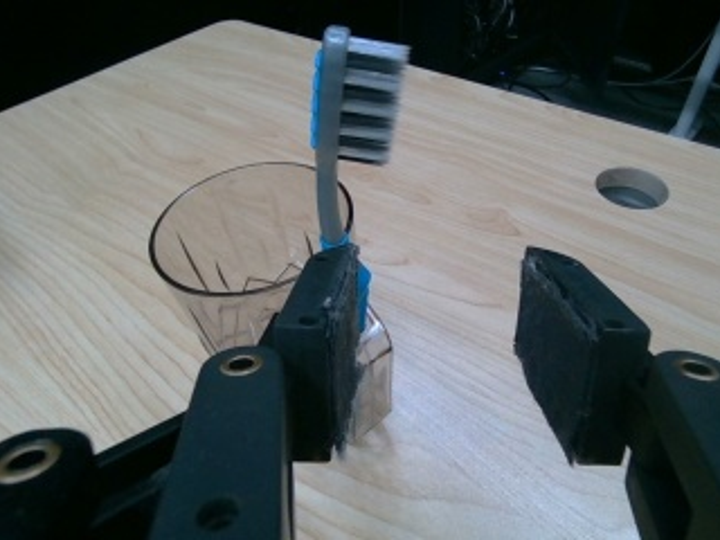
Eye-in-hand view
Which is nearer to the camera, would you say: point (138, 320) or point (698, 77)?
point (138, 320)
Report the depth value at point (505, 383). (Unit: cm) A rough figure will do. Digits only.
24
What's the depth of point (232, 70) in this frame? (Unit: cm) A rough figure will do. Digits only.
54
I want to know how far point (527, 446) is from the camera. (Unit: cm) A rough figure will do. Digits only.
22
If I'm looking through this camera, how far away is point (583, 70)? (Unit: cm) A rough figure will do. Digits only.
149
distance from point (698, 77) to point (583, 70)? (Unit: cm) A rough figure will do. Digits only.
32
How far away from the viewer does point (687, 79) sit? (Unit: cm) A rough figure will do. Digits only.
157
